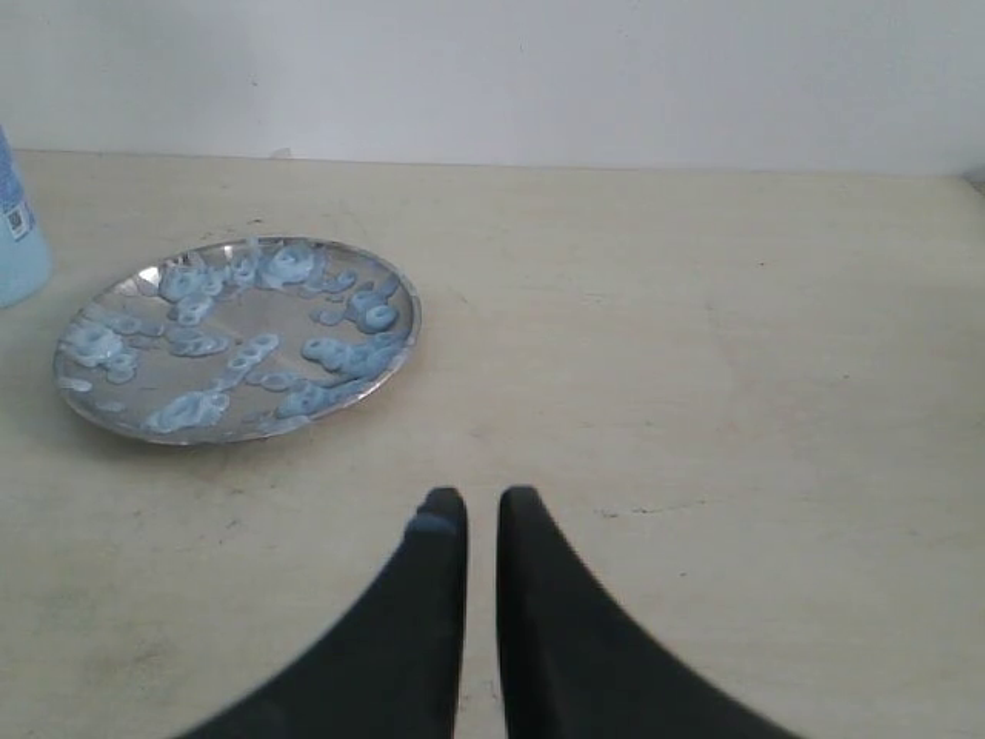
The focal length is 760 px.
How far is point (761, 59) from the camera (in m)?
0.584
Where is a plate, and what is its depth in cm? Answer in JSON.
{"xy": [239, 337], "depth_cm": 45.1}
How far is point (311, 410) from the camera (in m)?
0.394
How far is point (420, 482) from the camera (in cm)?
36.0
